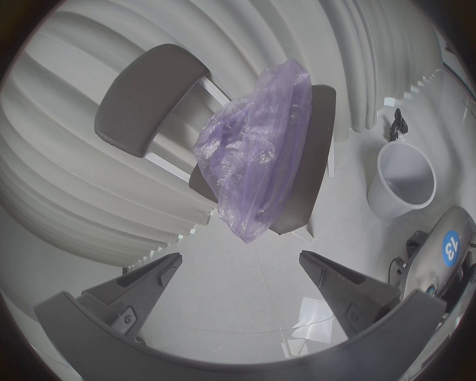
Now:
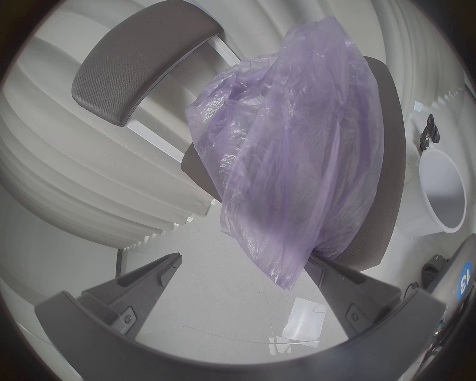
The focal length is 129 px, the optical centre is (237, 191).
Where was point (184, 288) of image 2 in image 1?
[193, 293]
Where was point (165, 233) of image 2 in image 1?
[170, 246]
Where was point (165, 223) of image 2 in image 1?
[170, 235]
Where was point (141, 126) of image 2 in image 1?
[153, 155]
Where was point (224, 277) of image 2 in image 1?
[228, 277]
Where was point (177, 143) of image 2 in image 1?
[183, 167]
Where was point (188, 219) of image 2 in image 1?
[191, 231]
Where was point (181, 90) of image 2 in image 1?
[182, 125]
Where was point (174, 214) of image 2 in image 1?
[178, 226]
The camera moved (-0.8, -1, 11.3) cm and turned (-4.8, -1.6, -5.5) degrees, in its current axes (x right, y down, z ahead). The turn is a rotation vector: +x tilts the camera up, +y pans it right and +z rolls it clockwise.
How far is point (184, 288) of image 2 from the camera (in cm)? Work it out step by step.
Same point in image 1: (193, 293)
Lens distortion: too large to triangulate
Depth ~ 66.4 cm
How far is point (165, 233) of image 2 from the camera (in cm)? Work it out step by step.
Same point in image 1: (170, 246)
Lens distortion: too large to triangulate
Depth ~ 100.9 cm
